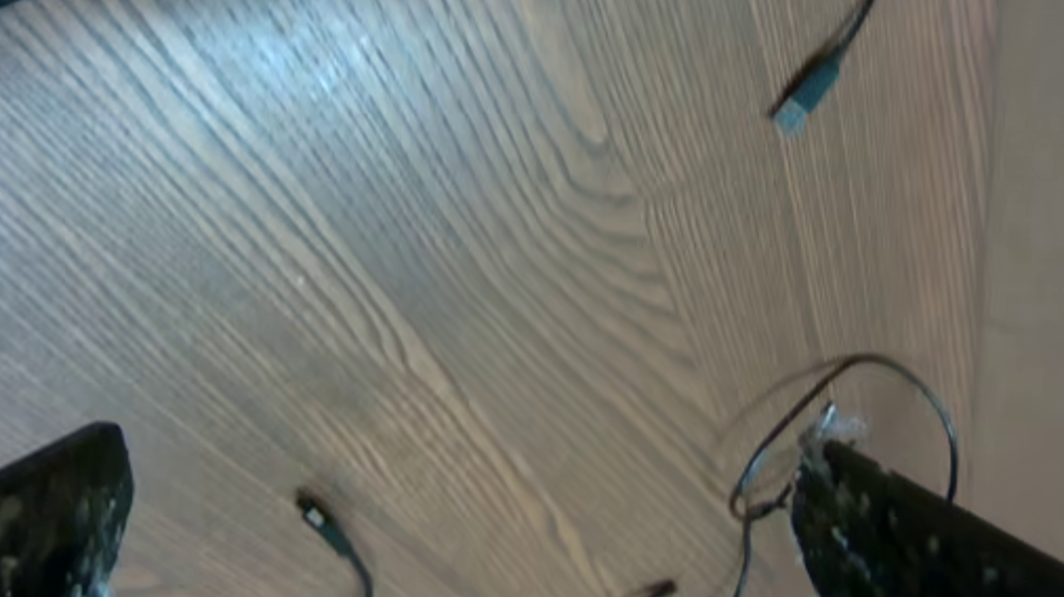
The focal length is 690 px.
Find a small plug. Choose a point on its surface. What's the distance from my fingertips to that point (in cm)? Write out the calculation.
Where the fingertips would meet: pixel (463, 465), depth ≈ 9.5 cm
Small plug: pixel (816, 76), depth ≈ 34.2 cm
Forward = object depth - fingertip depth = 34.2 - 9.5 = 24.7 cm
Right of the fingertips ≈ 17.5 cm
Down from the fingertips ≈ -10.8 cm
Total distance = √(forward² + right² + down²) = √(24.7² + 17.5² + (-10.8)²) = 32.1 cm
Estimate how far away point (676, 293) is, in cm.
38.0
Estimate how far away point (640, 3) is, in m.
0.283
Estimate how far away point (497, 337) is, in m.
0.334
